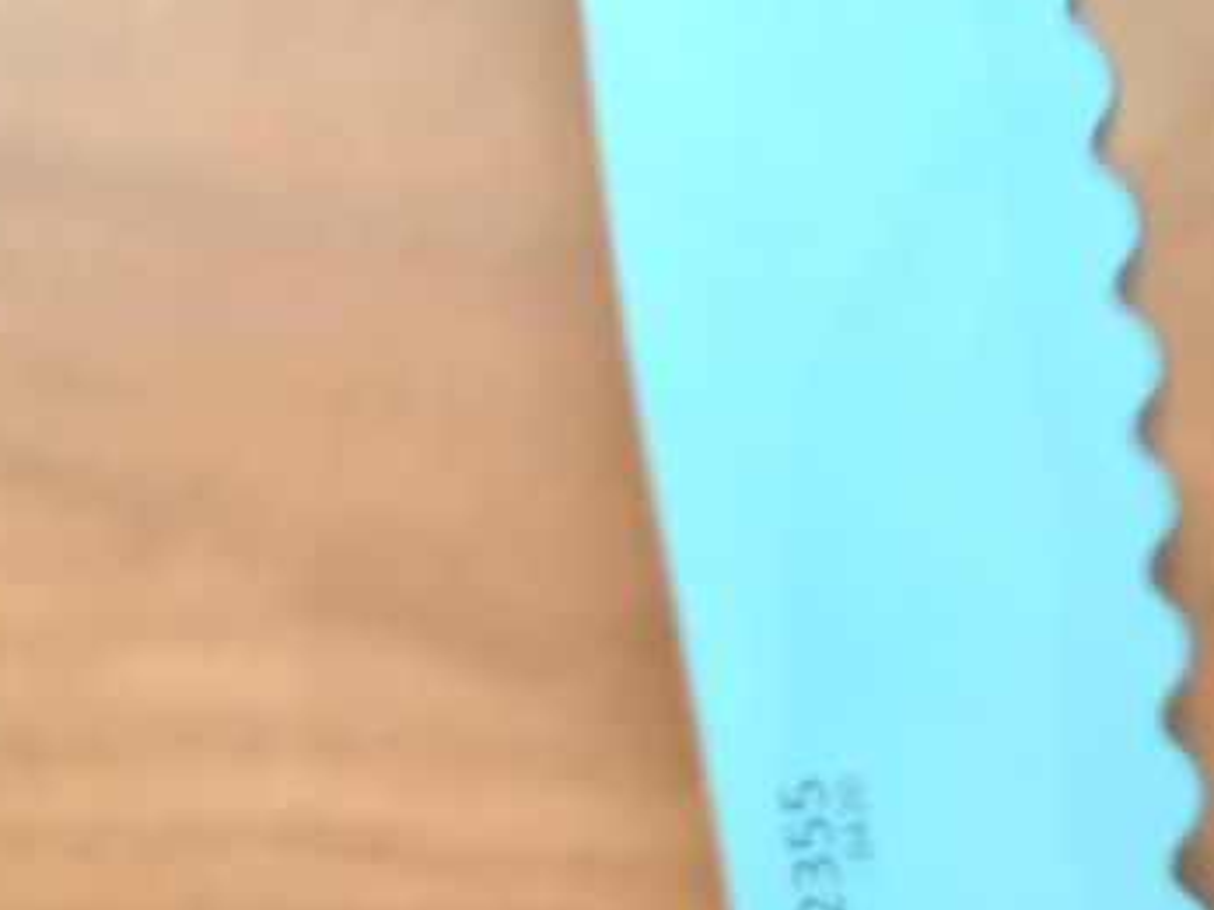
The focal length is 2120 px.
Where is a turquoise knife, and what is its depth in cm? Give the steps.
Position in the image: (872, 229)
Edge pixels: (692, 668), (1171, 606)
Apparent span = sqrt((1171 - 692)**2 + (668 - 606)**2) = 483 px
Actual span ~ 3.4 cm
Depth = focal length * actual span / apparent span = 2120 * 3.4 / 483 = 14.9 cm
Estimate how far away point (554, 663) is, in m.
0.152
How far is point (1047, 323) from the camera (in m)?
0.150
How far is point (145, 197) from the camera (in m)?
0.153
